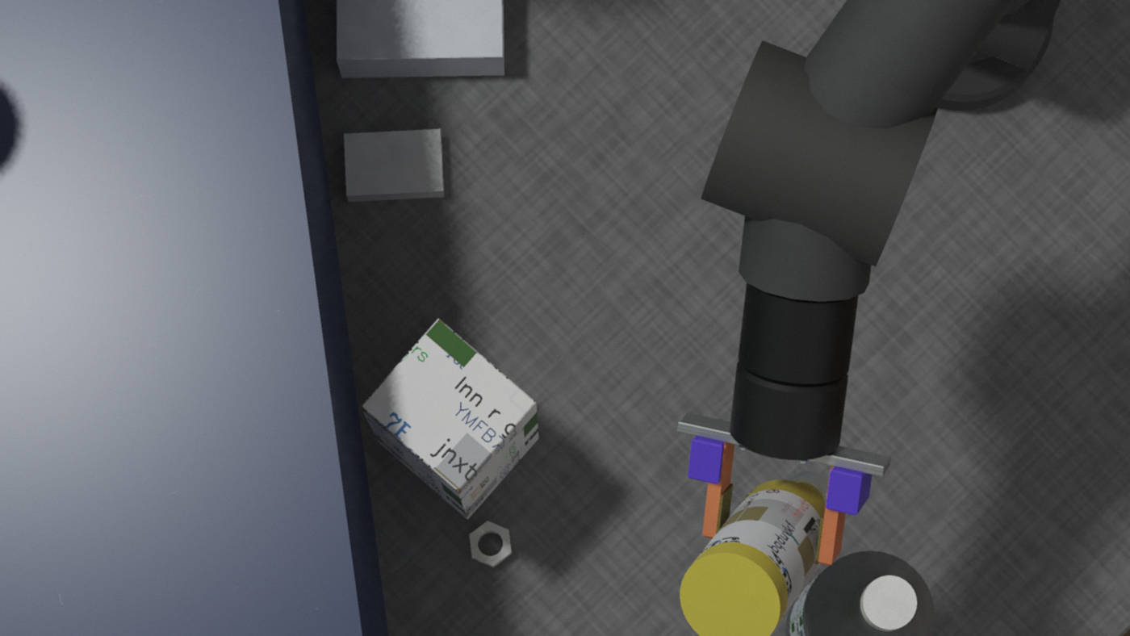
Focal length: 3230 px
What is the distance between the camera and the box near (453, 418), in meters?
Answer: It's about 1.92 m away.
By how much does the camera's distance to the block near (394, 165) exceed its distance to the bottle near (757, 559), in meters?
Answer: It's 0.41 m farther away.
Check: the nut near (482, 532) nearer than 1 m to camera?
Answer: No
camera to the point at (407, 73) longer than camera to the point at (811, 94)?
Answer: Yes
